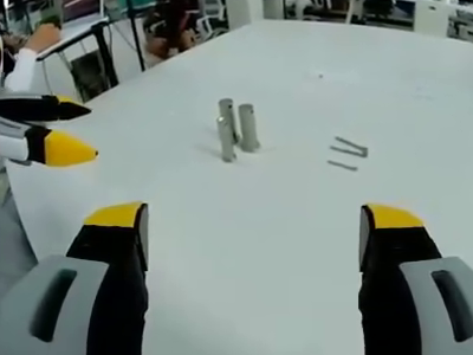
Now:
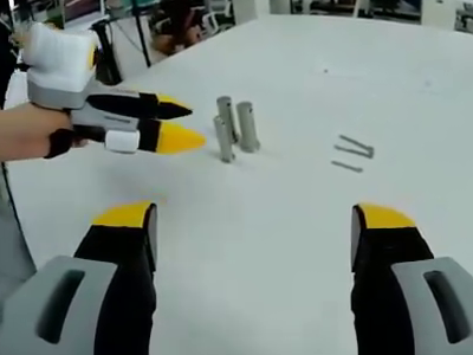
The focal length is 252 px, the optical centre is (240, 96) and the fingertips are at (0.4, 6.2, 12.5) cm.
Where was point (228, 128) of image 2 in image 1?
[230, 129]
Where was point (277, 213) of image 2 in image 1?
[277, 209]
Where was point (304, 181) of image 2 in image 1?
[302, 179]
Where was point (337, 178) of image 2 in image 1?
[333, 177]
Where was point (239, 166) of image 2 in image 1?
[240, 165]
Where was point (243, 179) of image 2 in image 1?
[243, 178]
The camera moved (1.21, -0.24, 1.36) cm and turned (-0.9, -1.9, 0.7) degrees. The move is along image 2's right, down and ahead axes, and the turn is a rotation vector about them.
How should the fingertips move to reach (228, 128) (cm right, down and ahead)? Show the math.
Same point in image 1: (230, 129)
Lens distortion: too large to triangulate
Depth by eye ≈ 33.6 cm
Right of the camera = (x − centre x) × depth / focal length = (228 − 240) × 33.6 / 252 = -1.6 cm
Down from the camera = (y − centre y) × depth / focal length = (128 − 96) × 33.6 / 252 = 4.3 cm
From the fingertips = (right, down, depth) − fingertips = (-1.6, 4.3, 33.6) − (0.4, 6.2, 12.5) = (-2.0, -1.9, 21.1) cm
Between the fingers? no
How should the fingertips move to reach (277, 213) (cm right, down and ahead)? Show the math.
Same point in image 1: (277, 209)
Lens distortion: significant, but it mostly cancels in the depth
With the camera's turn undone = (277, 209) rotated by (0.9, 1.9, -0.7) degrees = (287, 204)
Disparity in x = 287 − 277 = 10 px
Pixels from centre = 287 − 240 = 47 px
Depth = (focal length × move right − pixels from centre × move ahead) / disparity = (252 × 1.21 − 47 × 1.36) / 10 = (304.92 − 63.92) / 10 = 241 / 10 = 24.1 cm
Right of the camera ≈ 3.8 cm
Down from the camera ≈ 12.2 cm
From the fingertips = (right, down, depth) − fingertips = (3.8, 12.2, 24.1) − (0.4, 6.2, 12.5) = (3.4, 6.0, 11.6) cm
Between the fingers? no
